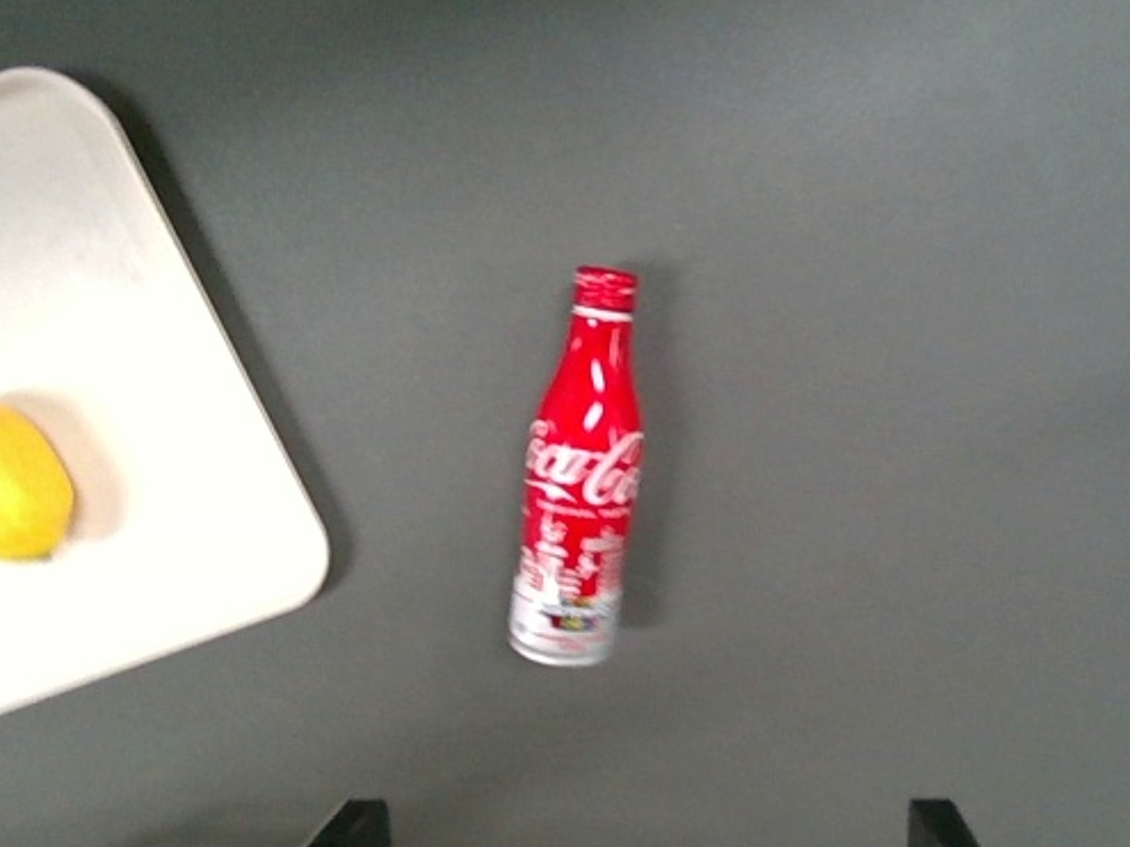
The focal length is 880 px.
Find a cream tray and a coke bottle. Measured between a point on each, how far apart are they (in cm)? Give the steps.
Cream tray: pixel (163, 423), depth ≈ 43.1 cm
Coke bottle: pixel (576, 471), depth ≈ 39.5 cm
Gap in the image plane ≈ 21.1 cm
Depth gap = 43.1 - 39.5 = 3.6 cm
Total distance = √(gap in the image plane² + depth gap²) = √(21.1² + 3.6²) = 21.4 cm
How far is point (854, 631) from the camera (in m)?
0.475
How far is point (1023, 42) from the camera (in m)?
0.397
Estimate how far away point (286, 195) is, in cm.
40.6
